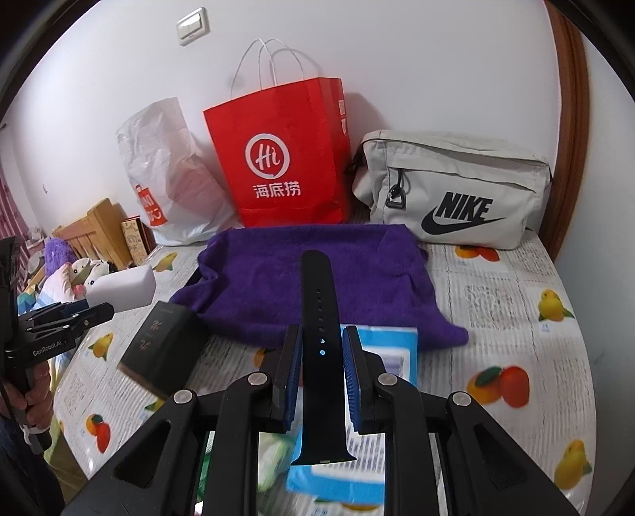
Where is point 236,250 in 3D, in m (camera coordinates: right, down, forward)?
(-0.161, -0.036, 0.439)

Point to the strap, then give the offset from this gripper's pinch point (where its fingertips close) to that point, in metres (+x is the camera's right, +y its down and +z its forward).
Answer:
[322, 357], offset (-0.001, 0.005, -0.019)

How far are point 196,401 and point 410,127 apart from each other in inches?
19.86

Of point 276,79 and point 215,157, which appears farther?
point 215,157

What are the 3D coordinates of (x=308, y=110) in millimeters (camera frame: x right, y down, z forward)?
(-21, -240, 311)

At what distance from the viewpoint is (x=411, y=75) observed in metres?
0.32

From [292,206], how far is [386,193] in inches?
6.72

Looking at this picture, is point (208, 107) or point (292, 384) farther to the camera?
point (208, 107)

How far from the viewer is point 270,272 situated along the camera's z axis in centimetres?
38.7

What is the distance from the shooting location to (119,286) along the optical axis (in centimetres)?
18.6

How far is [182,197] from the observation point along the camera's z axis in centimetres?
40.9

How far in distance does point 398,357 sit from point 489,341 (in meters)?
0.14

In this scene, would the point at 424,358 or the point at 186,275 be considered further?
the point at 186,275

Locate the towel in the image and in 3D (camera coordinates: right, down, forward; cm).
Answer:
(368,285), at (6.1, 2.2, 32.8)

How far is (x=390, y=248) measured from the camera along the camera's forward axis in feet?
1.11

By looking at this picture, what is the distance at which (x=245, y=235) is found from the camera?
43.9cm

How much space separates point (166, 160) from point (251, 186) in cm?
18.2

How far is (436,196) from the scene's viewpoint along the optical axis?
1.080 ft

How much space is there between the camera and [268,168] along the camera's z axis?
39.3cm
